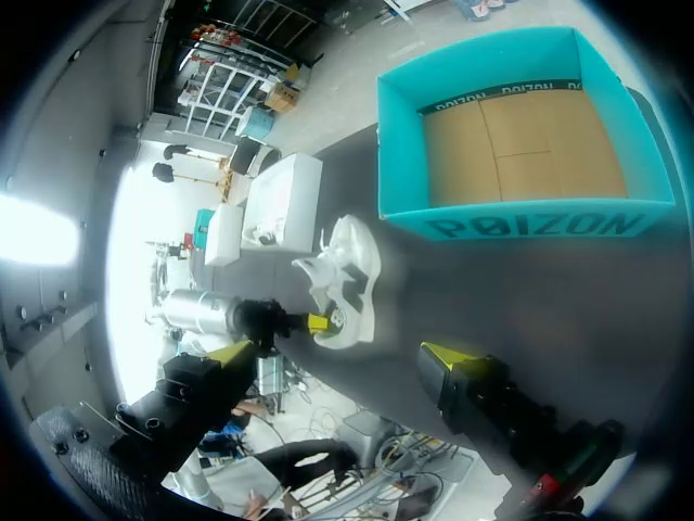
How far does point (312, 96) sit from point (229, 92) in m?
1.85

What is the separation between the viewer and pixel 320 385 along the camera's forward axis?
69.35 inches

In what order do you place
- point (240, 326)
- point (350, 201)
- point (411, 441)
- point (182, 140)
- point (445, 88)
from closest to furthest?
point (445, 88) → point (240, 326) → point (350, 201) → point (411, 441) → point (182, 140)

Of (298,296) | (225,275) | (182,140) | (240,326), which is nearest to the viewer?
(240,326)

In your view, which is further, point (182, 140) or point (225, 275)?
point (182, 140)

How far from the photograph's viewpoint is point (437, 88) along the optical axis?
311 millimetres

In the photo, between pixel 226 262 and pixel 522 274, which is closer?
pixel 522 274

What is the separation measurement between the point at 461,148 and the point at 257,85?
13.329 feet

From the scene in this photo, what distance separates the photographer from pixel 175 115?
10.339 feet

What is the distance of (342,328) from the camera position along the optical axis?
1.440 feet

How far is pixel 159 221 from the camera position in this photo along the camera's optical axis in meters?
3.26

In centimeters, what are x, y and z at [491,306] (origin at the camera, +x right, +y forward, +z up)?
(24.1, 30.1, -7.1)

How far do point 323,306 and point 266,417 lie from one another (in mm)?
3099

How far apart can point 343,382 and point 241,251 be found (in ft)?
3.04

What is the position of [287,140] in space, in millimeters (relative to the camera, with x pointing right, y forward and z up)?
(-691, 2683, 1606)

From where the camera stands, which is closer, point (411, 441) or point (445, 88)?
point (445, 88)

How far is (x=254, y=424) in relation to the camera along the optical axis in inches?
113.96

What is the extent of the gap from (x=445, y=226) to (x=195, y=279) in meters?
3.28

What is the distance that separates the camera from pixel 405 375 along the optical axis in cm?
40.2

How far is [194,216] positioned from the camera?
3753 mm

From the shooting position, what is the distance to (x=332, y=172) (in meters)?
0.63

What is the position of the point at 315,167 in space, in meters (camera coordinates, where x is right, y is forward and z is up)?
(-0.076, 0.651, 0.285)

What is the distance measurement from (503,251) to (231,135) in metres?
5.34
